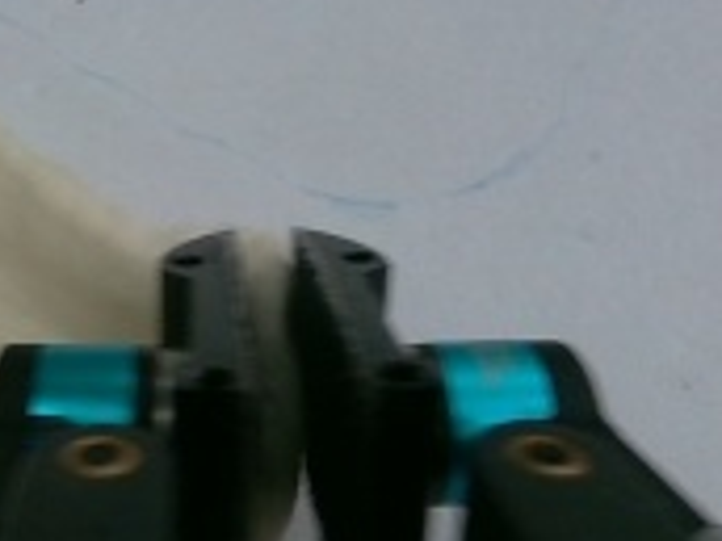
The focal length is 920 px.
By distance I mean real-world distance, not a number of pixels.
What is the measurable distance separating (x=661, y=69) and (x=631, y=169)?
2.6 centimetres

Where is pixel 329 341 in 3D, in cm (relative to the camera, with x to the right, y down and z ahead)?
(-0.3, 0.7, 8.6)

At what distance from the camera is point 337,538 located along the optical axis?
8.3 cm

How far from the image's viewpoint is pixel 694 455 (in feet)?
0.436

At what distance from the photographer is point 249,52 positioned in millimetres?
150

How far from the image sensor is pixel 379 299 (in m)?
0.094

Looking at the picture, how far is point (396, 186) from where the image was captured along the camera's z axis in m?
0.144

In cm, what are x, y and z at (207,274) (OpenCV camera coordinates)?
(-1.5, 0.0, 9.0)

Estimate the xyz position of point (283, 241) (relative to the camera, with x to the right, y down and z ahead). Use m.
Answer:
(-0.010, -0.004, 0.119)

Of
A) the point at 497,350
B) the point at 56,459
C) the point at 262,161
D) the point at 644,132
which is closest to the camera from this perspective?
the point at 56,459

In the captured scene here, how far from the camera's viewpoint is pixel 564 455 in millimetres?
74

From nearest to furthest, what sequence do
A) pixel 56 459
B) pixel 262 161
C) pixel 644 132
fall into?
pixel 56 459 < pixel 262 161 < pixel 644 132

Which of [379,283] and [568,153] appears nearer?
[379,283]

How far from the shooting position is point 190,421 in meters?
0.073

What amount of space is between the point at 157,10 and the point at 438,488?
0.103 meters

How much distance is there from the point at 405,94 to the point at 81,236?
0.229 feet

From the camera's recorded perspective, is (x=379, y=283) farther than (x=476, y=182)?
No

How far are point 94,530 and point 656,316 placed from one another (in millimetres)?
105

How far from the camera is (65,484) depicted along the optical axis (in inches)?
2.42

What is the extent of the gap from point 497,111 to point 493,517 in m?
0.100

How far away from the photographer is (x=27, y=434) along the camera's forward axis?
0.072m

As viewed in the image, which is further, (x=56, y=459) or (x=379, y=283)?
(x=379, y=283)
